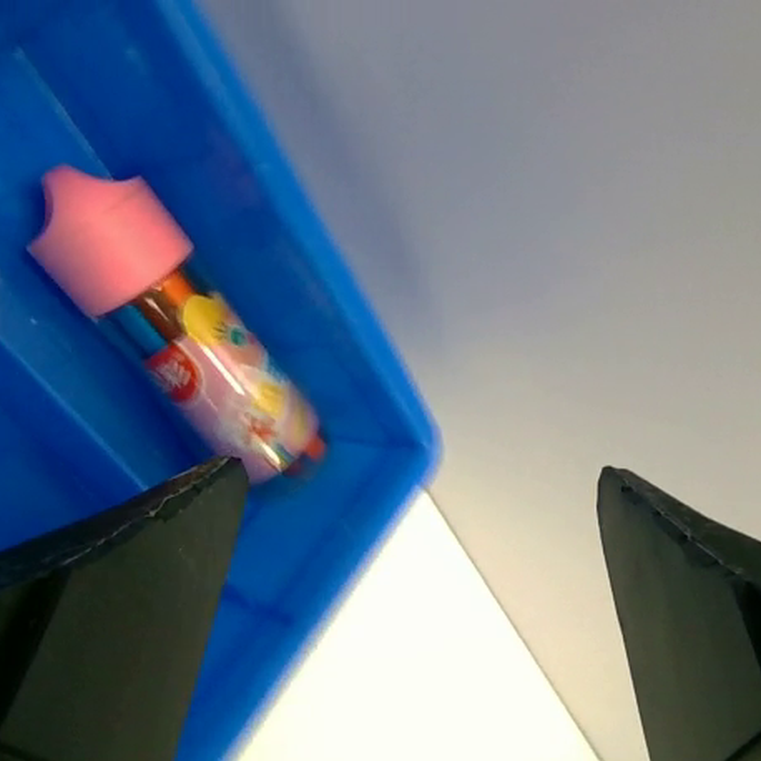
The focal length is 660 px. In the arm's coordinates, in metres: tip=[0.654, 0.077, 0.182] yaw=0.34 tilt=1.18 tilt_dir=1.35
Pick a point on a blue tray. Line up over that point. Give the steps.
Blue tray: at (363, 368)
Spot straight below the gripper: (132, 452)
Error right in the image ≈ 0.053 m
Error up in the image ≈ 0.030 m
Image right, in the arm's axes = (cos(yaw), sin(yaw)) = (cos(0.34), sin(0.34)) = (0.943, 0.333)
Image up, in the arm's axes = (-sin(yaw), cos(yaw)) = (-0.333, 0.943)
Move = error right · image right + error up · image up = 0.053 · (0.943, 0.333) + 0.030 · (-0.333, 0.943) = (0.040, 0.046) m
New position = tip + move = (0.654, 0.077) + (0.040, 0.046) = (0.694, 0.123) m
Length of the move = √(0.040² + 0.046²) = 0.061 m
Lined up before the move (within 0.02 m)? 0.061 ≥ 0.02, so no
